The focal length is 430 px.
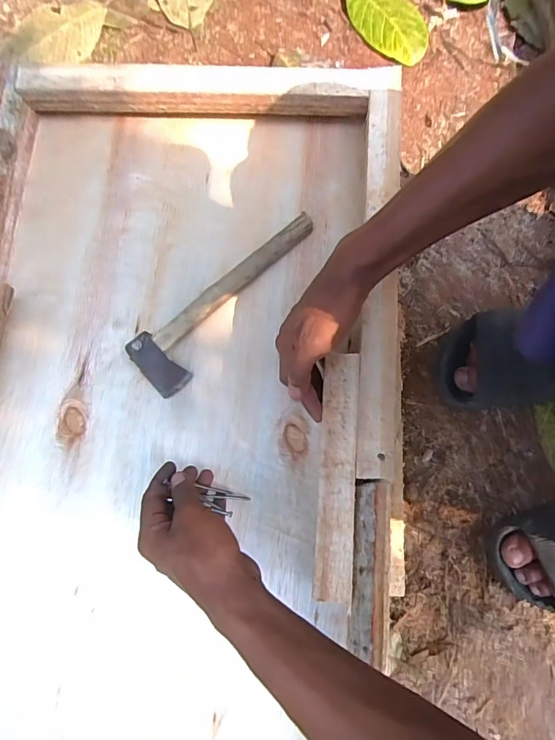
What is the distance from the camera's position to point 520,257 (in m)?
0.57

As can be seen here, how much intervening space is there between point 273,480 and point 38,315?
34.2cm

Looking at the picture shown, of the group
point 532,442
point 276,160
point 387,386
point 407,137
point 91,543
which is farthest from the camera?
point 407,137

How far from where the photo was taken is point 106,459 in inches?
18.89

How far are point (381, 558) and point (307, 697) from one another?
0.14m

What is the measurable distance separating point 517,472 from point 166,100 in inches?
24.24

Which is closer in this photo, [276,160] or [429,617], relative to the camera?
[429,617]

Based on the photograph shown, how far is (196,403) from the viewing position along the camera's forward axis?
0.49 m

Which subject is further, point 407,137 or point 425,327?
point 407,137

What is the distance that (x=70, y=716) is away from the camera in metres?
0.41

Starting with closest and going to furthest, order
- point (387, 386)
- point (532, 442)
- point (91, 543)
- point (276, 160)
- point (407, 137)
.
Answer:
point (387, 386) → point (91, 543) → point (532, 442) → point (276, 160) → point (407, 137)

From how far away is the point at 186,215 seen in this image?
1.785 ft

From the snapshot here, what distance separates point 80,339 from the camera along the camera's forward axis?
0.51m

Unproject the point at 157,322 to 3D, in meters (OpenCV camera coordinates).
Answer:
(-0.139, -0.055, 0.507)

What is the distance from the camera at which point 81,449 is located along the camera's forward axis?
48.4 centimetres

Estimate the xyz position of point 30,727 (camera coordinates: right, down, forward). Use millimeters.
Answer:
(-243, 353, 415)

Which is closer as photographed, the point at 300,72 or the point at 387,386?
the point at 387,386

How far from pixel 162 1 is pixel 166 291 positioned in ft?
1.69

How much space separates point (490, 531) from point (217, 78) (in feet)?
2.00

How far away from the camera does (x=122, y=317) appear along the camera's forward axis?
516 mm

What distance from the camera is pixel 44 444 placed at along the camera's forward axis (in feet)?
1.59

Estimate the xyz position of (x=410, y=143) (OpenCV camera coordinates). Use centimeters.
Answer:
(19.2, -32.4, 62.5)

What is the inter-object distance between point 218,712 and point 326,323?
1.285 ft
